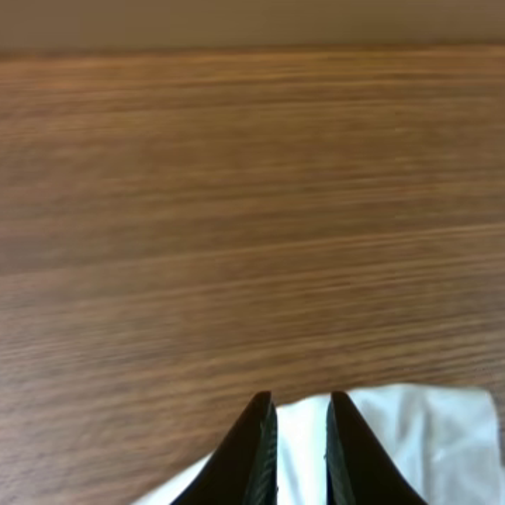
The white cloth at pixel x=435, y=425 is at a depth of 0.155 meters.
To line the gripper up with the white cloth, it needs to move 0.045 meters right.
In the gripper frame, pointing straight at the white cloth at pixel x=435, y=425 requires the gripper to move down.
